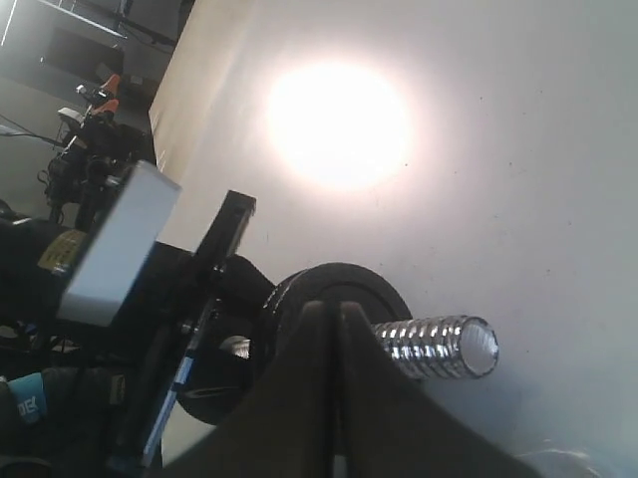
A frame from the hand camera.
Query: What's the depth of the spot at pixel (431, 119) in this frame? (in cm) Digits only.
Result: 32.1
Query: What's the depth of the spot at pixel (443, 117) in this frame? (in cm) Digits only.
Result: 31.0
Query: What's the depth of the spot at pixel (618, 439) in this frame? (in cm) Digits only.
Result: 16.2
